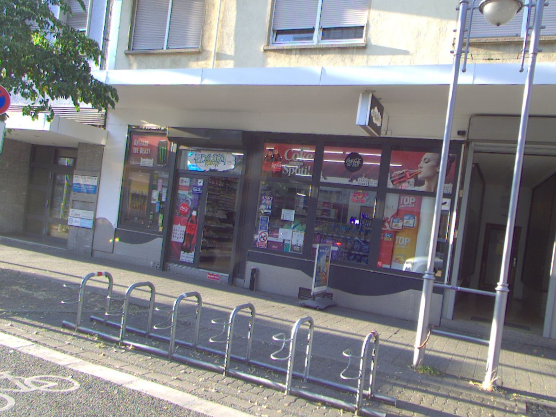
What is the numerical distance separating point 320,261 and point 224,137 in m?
3.39

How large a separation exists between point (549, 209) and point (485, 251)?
3.37 metres

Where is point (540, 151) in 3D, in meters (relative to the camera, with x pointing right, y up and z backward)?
(4.41, 0.92, -7.47)

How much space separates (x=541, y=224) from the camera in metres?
10.5

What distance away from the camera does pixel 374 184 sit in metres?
8.74

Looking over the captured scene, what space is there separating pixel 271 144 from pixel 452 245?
421 centimetres

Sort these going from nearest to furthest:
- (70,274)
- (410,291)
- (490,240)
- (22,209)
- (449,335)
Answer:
1. (449,335)
2. (410,291)
3. (70,274)
4. (490,240)
5. (22,209)

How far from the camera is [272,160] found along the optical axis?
32.1ft

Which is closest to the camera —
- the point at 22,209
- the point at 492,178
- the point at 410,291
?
the point at 410,291

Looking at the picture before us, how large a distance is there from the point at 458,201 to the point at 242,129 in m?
4.79

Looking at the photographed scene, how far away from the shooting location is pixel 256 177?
392 inches

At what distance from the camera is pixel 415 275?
825 cm

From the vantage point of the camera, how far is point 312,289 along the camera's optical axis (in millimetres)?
9182

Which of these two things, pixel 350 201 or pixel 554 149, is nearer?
pixel 554 149

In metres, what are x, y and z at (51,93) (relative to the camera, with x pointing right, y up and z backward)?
(-3.59, 1.75, -7.76)

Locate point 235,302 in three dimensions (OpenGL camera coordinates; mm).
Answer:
(-757, -1622, -8205)

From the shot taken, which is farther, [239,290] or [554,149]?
[239,290]

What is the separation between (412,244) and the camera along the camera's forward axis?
27.7 ft

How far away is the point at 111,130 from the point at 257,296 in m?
5.94

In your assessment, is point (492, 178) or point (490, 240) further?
point (490, 240)

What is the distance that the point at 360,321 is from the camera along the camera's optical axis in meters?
7.79

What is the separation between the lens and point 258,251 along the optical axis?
9792mm

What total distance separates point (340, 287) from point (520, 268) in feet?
21.4
